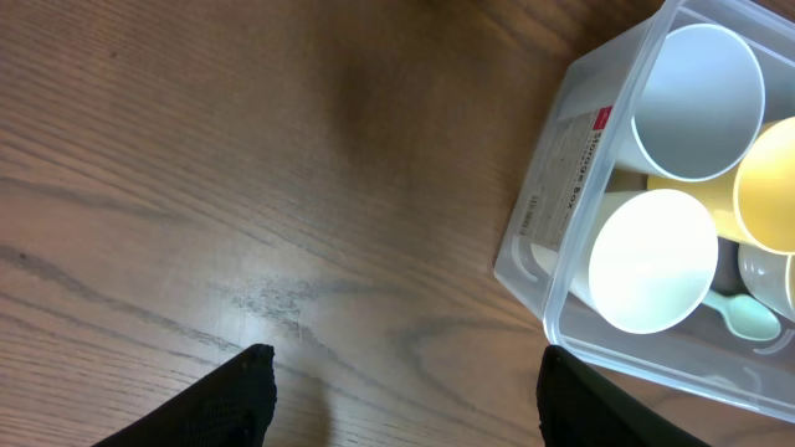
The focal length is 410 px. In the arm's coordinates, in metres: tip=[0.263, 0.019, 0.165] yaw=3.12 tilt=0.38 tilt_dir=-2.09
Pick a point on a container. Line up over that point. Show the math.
Container: at (713, 359)
Where the gripper would land: (347, 244)
Error right in the picture ≈ 0.298 m
Error up in the picture ≈ -0.102 m
Picture right, in the arm's axes = (cos(yaw), sin(yaw)) = (cos(3.12), sin(3.12)) = (-1.000, 0.022)
Picture up, in the arm's axes = (-sin(yaw), cos(yaw)) = (-0.022, -1.000)
Move = error right · picture right + error up · picture up = 0.298 · (-1.000, 0.022) + (-0.102) · (-0.022, -1.000) = (-0.296, 0.109) m
Goal = tip + move = (0.263, 0.019) + (-0.296, 0.109) = (-0.033, 0.128) m
Length of the move = √((-0.296)² + 0.109²) = 0.315 m
Lined up before moving (within 0.02 m)? 0.315 ≥ 0.02, so no
